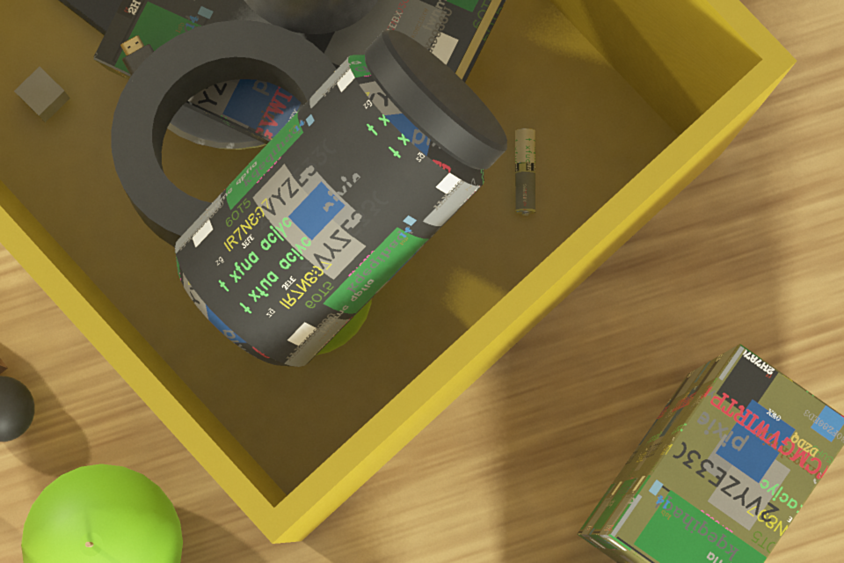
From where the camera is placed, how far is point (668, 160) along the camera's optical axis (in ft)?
2.851

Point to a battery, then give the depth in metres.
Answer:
[525, 171], 1.078 metres

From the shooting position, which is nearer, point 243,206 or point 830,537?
point 243,206

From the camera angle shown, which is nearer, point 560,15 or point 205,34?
point 205,34

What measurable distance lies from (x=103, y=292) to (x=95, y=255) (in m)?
0.020

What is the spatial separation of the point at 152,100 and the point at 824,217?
14.25 inches

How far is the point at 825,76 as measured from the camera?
3.602 ft

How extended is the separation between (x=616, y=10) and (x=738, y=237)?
0.154 metres

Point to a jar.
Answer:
(338,201)

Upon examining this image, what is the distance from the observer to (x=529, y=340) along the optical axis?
3.545 ft

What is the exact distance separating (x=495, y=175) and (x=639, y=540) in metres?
0.263

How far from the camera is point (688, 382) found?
3.392ft

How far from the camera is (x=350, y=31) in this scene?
1.007 meters

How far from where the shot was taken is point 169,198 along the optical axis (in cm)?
95.9

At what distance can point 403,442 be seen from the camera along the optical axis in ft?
3.357

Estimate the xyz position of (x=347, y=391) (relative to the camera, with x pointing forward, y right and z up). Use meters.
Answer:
(1.074, -0.039, -0.057)

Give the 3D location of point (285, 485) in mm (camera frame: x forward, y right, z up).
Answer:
(1068, -71, -105)

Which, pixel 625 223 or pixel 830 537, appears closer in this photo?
pixel 625 223

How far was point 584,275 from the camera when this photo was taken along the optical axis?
1030mm
